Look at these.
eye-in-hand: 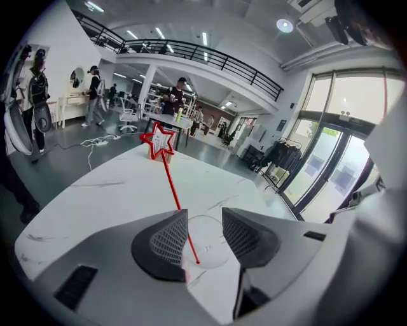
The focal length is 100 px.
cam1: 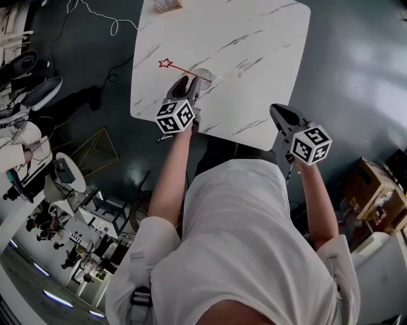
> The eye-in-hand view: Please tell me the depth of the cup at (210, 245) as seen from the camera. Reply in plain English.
That's 19 centimetres.
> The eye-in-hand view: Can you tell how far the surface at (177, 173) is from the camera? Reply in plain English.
Roughly 38 centimetres from the viewpoint.
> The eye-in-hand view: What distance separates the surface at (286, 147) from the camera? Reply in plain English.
Around 211 centimetres.
